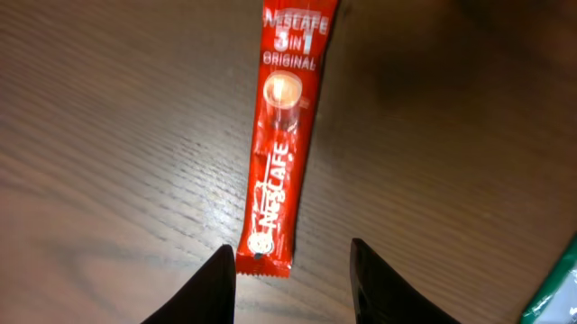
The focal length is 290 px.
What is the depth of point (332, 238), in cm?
17.2
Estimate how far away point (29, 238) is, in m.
0.191
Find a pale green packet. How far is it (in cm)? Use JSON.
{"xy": [552, 307], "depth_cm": 16.9}
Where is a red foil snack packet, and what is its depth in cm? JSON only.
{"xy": [297, 19], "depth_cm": 13.4}
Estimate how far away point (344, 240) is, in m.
0.172
